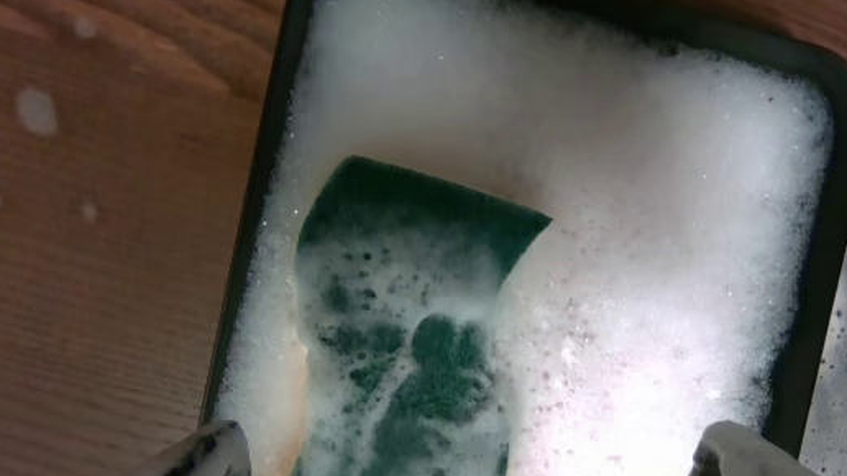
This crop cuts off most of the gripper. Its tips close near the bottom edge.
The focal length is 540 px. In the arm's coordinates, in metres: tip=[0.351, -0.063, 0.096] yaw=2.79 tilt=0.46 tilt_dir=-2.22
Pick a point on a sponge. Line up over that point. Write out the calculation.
Sponge: at (406, 381)
Where the gripper would land: (438, 370)
Offset right in the picture ~ -0.011 m
Offset up in the picture ~ -0.003 m
Picture right, in the arm's axes = (cos(yaw), sin(yaw)) = (cos(2.79), sin(2.79)) = (-0.939, 0.344)
Picture up, in the arm's axes = (-sin(yaw), cos(yaw)) = (-0.344, -0.939)
Move = offset right * picture right + offset up * picture up = -0.011 * (-0.939, 0.344) + (-0.003) * (-0.344, -0.939) = (0.011, -0.001) m
New position = tip + move = (0.351, -0.063) + (0.011, -0.001) = (0.362, -0.064) m
Distance to move = sqrt(0.011**2 + (-0.001)**2) = 0.011 m
Lined up already (within 0.02 m)? 0.011 < 0.02, so yes
